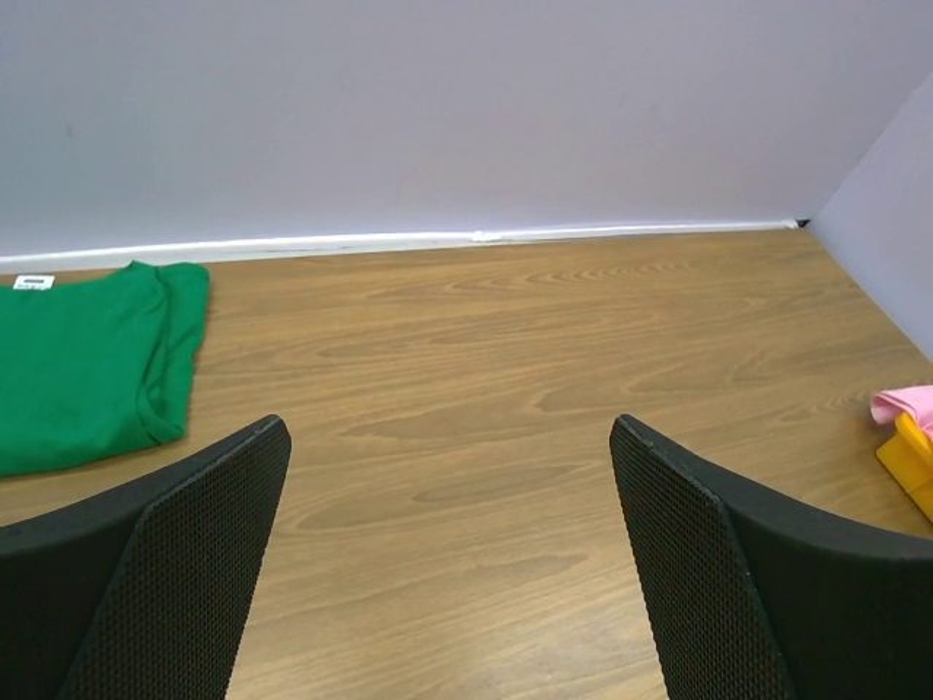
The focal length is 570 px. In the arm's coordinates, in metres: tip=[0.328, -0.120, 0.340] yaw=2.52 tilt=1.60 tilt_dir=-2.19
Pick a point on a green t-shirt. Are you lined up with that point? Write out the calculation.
Green t-shirt: at (98, 350)
Where the gripper would land if it went straight down: (374, 691)
Gap right in the picture ~ -0.258 m
Gap up in the picture ~ 0.233 m
Picture right, in the arm's axes = (cos(yaw), sin(yaw)) = (cos(2.52), sin(2.52)) = (-0.813, 0.582)
Picture up, in the arm's axes = (-sin(yaw), cos(yaw)) = (-0.582, -0.813)
Move = gap right * picture right + gap up * picture up = -0.258 * (-0.813, 0.582) + 0.233 * (-0.582, -0.813) = (0.074, -0.340) m
Target = tip + move = (0.328, -0.120) + (0.074, -0.340) = (0.402, -0.460) m
Distance to move = sqrt(0.074**2 + (-0.340)**2) = 0.348 m
Lined up (within 0.02 m)? 0.348 >= 0.02, so no
